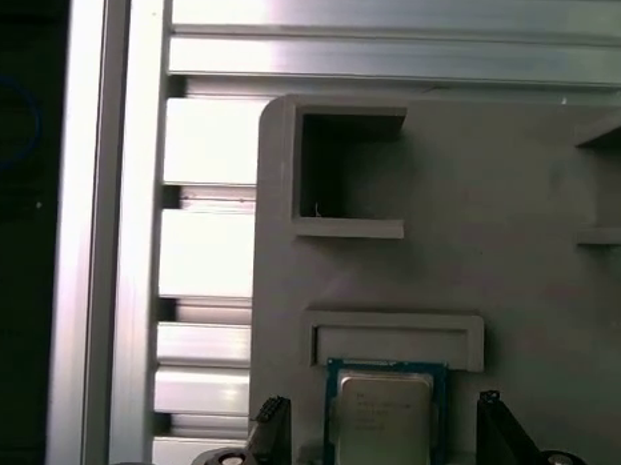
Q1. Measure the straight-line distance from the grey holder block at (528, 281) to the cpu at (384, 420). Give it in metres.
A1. approx. 0.07 m

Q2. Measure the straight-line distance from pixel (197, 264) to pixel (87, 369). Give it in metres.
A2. approx. 0.05 m

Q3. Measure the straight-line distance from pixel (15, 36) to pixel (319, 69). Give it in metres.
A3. approx. 1.15 m

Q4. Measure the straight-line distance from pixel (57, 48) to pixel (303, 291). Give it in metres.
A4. approx. 1.12 m

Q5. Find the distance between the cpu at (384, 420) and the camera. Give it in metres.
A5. approx. 0.16 m

